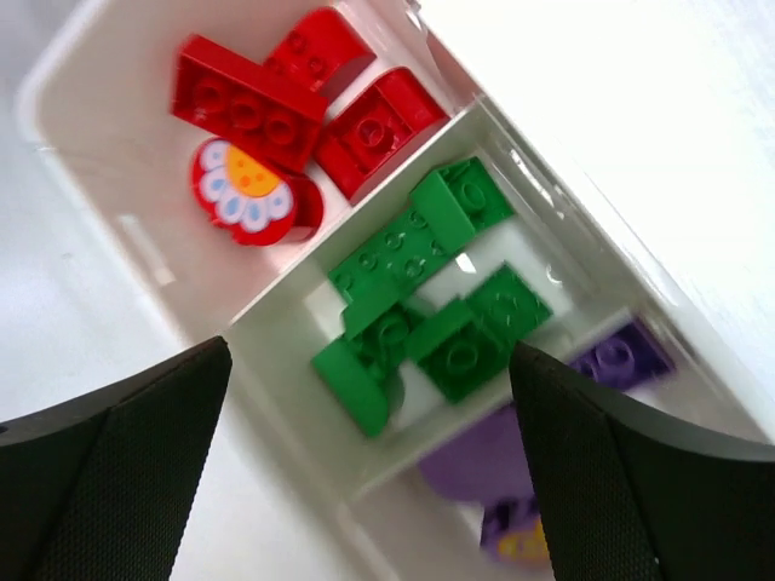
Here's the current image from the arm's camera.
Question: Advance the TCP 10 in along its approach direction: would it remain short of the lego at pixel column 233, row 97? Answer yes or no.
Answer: no

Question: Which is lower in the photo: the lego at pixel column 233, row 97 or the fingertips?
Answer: the fingertips

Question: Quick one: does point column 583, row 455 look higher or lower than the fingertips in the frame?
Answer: lower

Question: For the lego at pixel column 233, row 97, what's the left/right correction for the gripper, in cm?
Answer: left 6.3 cm

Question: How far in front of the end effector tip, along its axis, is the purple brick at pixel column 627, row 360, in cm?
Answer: 1.7 cm

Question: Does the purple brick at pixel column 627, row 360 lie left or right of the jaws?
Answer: right

